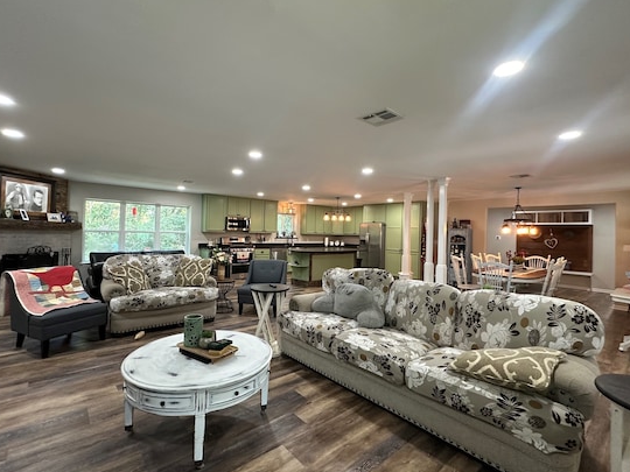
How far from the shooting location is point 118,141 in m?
3.57

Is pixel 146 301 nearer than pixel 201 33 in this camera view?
No

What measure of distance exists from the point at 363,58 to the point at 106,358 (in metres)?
3.68

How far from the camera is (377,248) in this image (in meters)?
9.29

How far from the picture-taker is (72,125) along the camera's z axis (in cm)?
304

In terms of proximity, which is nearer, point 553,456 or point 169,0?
point 169,0

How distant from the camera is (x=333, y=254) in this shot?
8.34 m

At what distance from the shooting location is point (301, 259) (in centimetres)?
817

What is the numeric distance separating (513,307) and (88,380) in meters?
3.59

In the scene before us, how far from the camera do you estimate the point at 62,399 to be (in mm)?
2473

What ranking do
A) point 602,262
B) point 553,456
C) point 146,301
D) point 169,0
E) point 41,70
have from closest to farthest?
point 169,0 → point 553,456 → point 41,70 → point 146,301 → point 602,262

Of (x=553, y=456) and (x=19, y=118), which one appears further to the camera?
(x=19, y=118)

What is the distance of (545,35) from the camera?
158 cm

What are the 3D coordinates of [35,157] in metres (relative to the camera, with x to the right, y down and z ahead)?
(-4.09, -1.15, 4.44)

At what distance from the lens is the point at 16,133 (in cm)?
332

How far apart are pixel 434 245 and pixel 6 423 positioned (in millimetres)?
9739

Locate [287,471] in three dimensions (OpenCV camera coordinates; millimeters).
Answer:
(-161, 1344, 1824)

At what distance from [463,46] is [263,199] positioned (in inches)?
307

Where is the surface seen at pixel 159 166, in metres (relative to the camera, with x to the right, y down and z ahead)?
(-2.45, -1.10, 4.82)

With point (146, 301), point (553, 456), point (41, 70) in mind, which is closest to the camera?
point (553, 456)

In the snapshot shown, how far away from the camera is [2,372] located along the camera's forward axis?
113 inches

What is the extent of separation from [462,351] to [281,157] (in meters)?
3.10

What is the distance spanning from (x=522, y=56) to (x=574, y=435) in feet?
6.55
